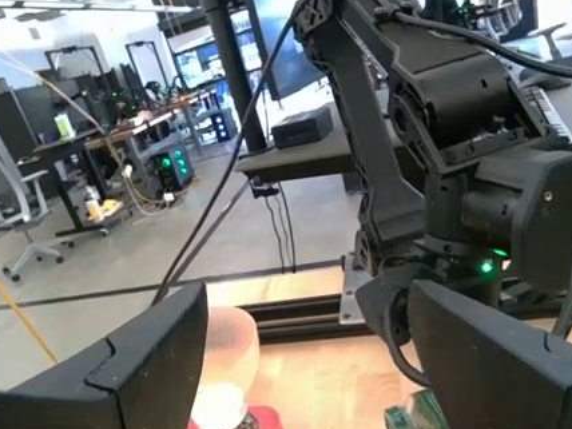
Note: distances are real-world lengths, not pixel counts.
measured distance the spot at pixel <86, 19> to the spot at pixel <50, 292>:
3.57 metres
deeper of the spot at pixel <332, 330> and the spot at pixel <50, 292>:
the spot at pixel <50, 292>
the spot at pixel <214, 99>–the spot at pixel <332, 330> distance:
5.25 metres
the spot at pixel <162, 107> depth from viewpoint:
4.99 metres
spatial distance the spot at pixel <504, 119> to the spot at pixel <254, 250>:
2.69 metres
